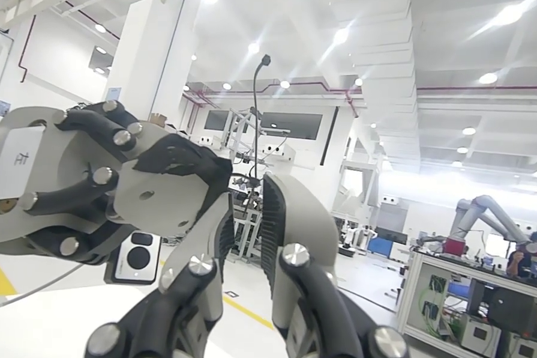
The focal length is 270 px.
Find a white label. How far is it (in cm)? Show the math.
Pixel: (23, 141)
Edge pixels: (3, 199), (28, 127)
Span in the image = sqrt((28 - 3)^2 + (199 - 127)^2) = 76 px
Physical span ≈ 3.8 cm
Depth = focal length * physical span / span in the image = 270 * 3.8 / 76 = 13.5 cm
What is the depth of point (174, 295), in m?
0.076
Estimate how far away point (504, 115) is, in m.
4.852
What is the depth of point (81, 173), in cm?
13.3
